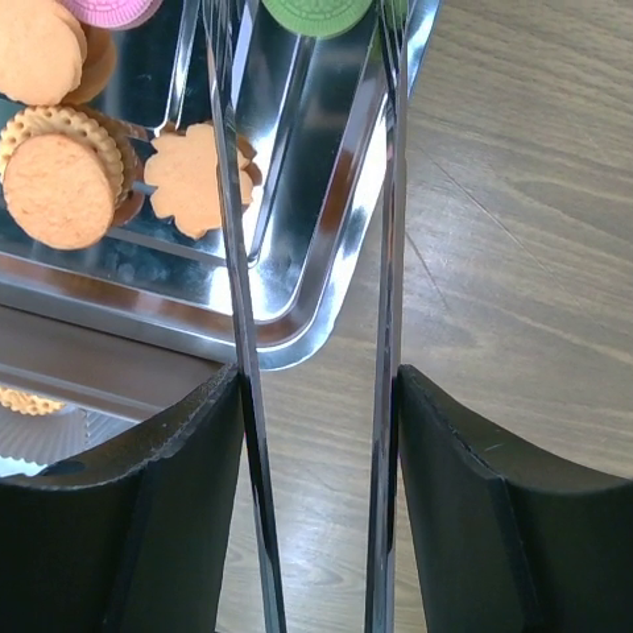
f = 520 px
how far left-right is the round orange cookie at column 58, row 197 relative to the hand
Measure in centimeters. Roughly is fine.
Something like 10 centimeters to the left.
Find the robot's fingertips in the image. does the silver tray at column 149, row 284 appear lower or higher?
The silver tray at column 149, row 284 is higher in the image.
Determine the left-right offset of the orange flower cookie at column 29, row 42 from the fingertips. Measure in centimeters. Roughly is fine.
It's 10 centimeters to the left.
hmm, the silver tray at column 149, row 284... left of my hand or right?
Hmm, left.
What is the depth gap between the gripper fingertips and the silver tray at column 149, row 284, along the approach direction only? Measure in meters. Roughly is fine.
0.08 meters from the fingertips.
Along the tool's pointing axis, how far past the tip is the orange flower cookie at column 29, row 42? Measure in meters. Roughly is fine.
The orange flower cookie at column 29, row 42 is 0.11 meters ahead.
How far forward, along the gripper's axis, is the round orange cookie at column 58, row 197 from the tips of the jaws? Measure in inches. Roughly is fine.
The round orange cookie at column 58, row 197: 3 inches.
